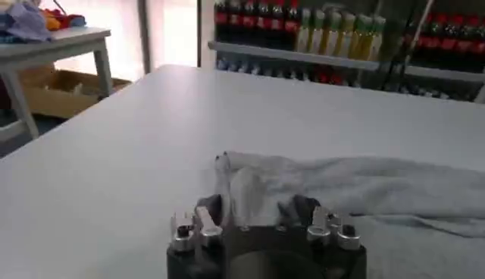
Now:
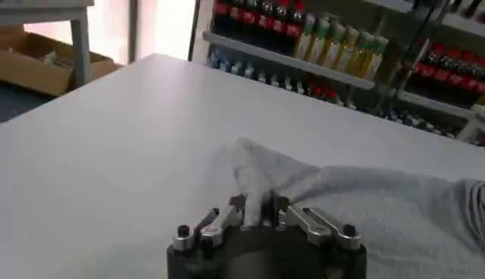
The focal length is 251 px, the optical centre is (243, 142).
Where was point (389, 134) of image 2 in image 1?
[375, 101]
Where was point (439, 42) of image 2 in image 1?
[440, 11]
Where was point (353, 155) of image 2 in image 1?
[336, 120]
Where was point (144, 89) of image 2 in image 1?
[158, 92]
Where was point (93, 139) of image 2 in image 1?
[124, 129]
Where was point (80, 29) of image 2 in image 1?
[102, 58]
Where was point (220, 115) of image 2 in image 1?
[220, 103]
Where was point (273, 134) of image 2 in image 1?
[265, 112]
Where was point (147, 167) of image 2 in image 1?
[164, 143]
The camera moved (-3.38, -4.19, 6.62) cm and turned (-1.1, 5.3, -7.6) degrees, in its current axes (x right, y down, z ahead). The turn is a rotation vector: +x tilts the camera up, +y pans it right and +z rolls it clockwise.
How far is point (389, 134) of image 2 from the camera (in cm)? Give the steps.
In image 1: (375, 101)
Lens distortion: small
With the camera's turn undone = (375, 101) rotated by (1.1, -5.3, 7.6) degrees = (351, 114)
Parallax in x = 351 - 389 = -38 px
Pixels from centre = 351 - 243 = 108 px
Depth = (focal length * move right - pixels from centre * move ahead) / parallax = (251 * (-3.38) - 108 * 6.62) / (-38) = (-848.38 - 714.96) / (-38) = -1563.34 / (-38) = 41.1 cm
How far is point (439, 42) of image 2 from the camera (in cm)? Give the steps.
In image 1: (440, 11)
Lens distortion: small
With the camera's turn undone = (440, 11) rotated by (1.1, -5.3, 7.6) degrees = (421, 38)
Parallax in x = 421 - 439 = -18 px
Pixels from centre = 421 - 243 = 178 px
Depth = (focal length * move right - pixels from centre * move ahead) / parallax = (251 * (-3.38) - 178 * 6.62) / (-18) = (-848.38 - 1178.36) / (-18) = -2026.74 / (-18) = 112.6 cm
